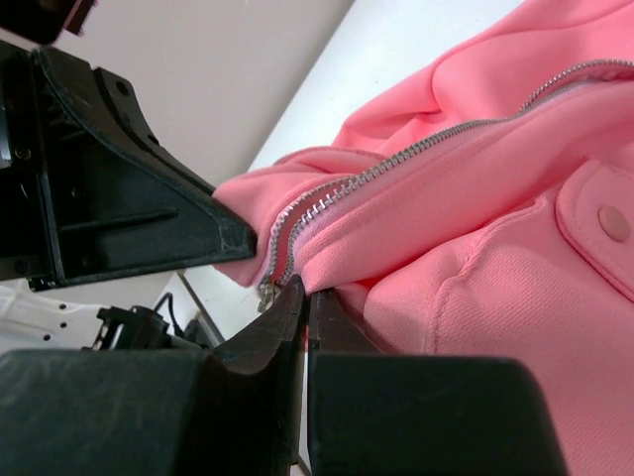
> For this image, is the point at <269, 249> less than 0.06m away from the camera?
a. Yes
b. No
b
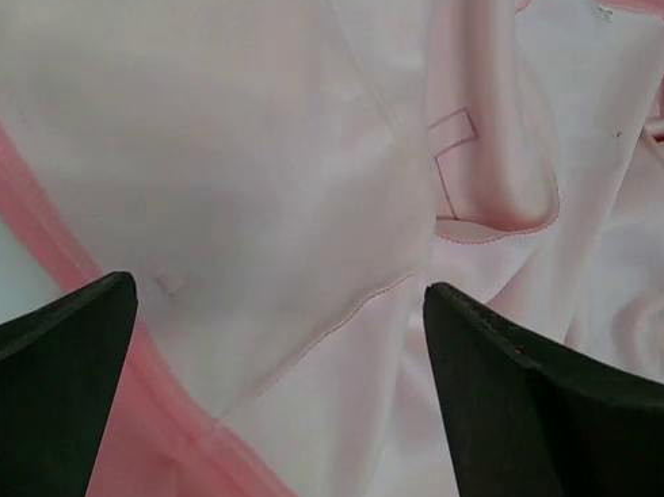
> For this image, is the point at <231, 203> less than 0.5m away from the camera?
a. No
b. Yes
b
